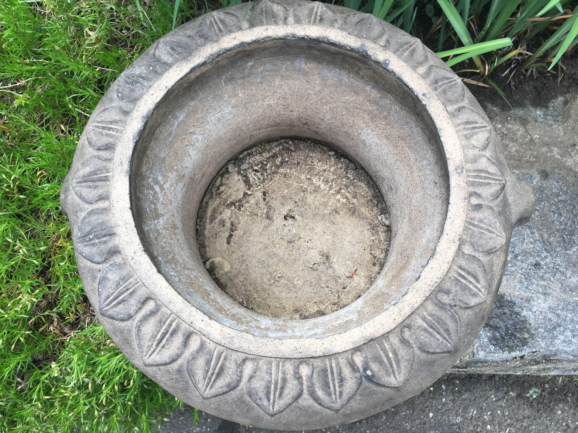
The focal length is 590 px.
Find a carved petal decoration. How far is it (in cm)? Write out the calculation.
Pixel: (160, 335)
Edge pixels: (154, 301), (165, 365)
Size in the image = sqrt((165 - 154)^2 + (365 - 301)^2) = 65 px
Actual size: about 8.1 cm
Depth = focal length * actual size / size in the image = 590 * 8.1 / 65 = 73.5 cm
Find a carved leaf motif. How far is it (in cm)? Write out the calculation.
Pixel: (120, 291)
Edge pixels: (118, 260), (122, 320)
Size in the image = sqrt((122 - 118)^2 + (320 - 260)^2) = 60 px
Actual size: about 7.6 cm
Depth = focal length * actual size / size in the image = 590 * 7.6 / 60 = 74.7 cm
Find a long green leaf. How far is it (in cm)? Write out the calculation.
Pixel: (478, 47)
Edge pixels: (436, 53), (511, 41)
Size in the image = sqrt((511 - 436)^2 + (53 - 41)^2) = 76 px
Actual size: about 11.8 cm
Depth = focal length * actual size / size in the image = 590 * 11.8 / 76 = 91.6 cm
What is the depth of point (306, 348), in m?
0.713
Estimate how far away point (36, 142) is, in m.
1.117
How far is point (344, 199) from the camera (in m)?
1.013
